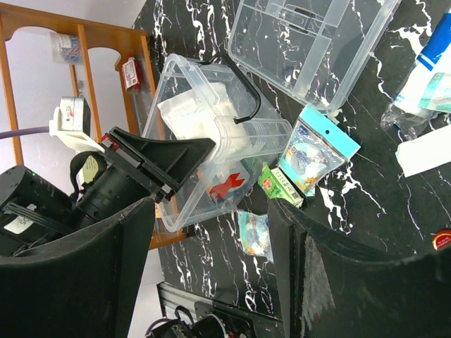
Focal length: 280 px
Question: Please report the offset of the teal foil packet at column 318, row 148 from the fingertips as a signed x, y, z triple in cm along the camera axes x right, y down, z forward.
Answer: (11.7, -4.4, 17.4)

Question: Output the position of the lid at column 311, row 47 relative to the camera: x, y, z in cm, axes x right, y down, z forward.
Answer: (10.2, -14.9, 33.1)

